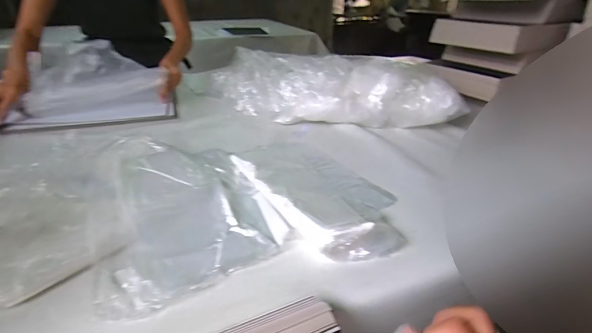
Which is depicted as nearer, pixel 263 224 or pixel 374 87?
pixel 263 224

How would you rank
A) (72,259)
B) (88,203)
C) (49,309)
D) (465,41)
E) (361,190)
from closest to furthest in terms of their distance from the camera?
(49,309) < (72,259) < (88,203) < (361,190) < (465,41)

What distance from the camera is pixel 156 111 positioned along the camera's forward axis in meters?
1.001

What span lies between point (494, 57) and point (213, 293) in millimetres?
911

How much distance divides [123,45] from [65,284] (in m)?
1.088

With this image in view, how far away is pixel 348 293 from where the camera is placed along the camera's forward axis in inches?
15.08

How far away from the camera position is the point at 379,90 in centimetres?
79.9

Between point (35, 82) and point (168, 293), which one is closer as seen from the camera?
point (168, 293)

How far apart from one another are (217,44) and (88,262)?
214.7 centimetres

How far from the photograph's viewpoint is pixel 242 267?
0.420m

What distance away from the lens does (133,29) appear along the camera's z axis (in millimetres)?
1224

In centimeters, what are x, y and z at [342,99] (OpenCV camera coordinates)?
(11.2, -16.1, 82.4)

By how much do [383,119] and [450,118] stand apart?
0.152 metres

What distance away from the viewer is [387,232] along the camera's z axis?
44.8cm

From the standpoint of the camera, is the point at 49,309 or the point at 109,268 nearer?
the point at 49,309

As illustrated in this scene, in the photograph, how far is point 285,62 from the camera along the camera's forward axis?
860mm

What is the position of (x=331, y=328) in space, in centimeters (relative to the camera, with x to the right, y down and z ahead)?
(3.2, 14.6, 31.0)

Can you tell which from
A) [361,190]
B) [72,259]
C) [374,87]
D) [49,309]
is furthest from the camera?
[374,87]

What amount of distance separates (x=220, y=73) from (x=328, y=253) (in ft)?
2.788

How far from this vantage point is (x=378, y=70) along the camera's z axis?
82.4cm

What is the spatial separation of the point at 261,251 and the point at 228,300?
82 millimetres

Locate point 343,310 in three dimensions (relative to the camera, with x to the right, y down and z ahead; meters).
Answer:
(0.051, 0.156, 0.371)

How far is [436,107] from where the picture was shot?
77.3 centimetres
